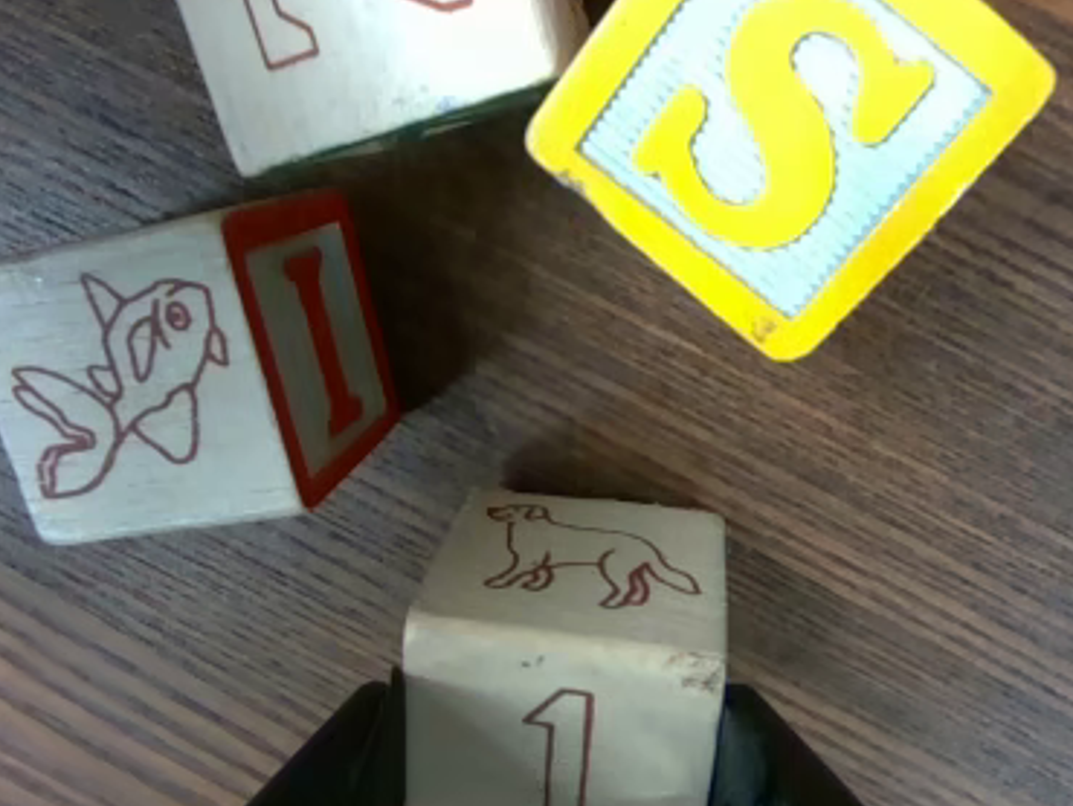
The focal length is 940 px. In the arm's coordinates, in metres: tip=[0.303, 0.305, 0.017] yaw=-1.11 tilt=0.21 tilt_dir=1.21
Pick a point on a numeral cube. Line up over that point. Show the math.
Numeral cube: at (564, 621)
Going straight down, the gripper lands at: (557, 728)
Error right in the picture: about 0.001 m
Error up in the picture: about 0.013 m
Picture right, in the arm's axes = (cos(yaw), sin(yaw)) = (cos(-1.11), sin(-1.11)) = (0.445, -0.896)
Picture up, in the arm's axes = (-sin(yaw), cos(yaw)) = (0.896, 0.445)
Move = error right * picture right + error up * picture up = 0.001 * (0.445, -0.896) + 0.013 * (0.896, 0.445) = (0.012, 0.005) m
New position = tip + move = (0.303, 0.305) + (0.012, 0.005) = (0.315, 0.310) m
Length of the move = sqrt(0.012^2 + 0.005^2) = 0.013 m
Lined up before the move (within 0.02 m)? 0.013 < 0.02, so yes
